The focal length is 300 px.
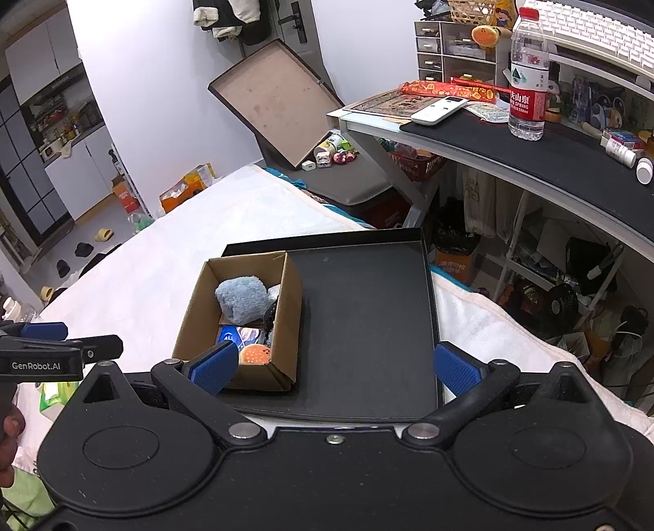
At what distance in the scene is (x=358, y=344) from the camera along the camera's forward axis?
441mm

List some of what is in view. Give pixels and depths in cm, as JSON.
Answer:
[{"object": "burger", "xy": [255, 355], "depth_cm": 39.4}, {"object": "plush", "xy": [241, 300], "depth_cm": 44.1}, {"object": "box", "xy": [286, 302], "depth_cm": 42.0}]

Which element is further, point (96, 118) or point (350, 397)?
point (96, 118)

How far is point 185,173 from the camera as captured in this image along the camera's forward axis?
1.582 meters

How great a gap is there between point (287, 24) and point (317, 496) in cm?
151.5

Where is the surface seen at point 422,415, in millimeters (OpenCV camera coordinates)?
(113, 188, 352)

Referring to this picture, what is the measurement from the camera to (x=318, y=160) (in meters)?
0.911

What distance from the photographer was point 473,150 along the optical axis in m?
0.353

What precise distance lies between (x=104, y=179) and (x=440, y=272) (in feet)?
9.467

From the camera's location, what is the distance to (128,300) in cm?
60.1

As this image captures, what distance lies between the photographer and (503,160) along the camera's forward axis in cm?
32.9

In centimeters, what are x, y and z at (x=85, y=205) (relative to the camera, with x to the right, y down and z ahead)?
(-231.0, -61.1, 205.4)

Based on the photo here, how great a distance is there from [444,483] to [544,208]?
35.91 inches

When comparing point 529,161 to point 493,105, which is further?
point 493,105

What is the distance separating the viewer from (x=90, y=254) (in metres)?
1.651

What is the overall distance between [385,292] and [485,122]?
1.118 feet

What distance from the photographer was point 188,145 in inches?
59.48

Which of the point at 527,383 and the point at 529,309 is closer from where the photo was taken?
the point at 527,383
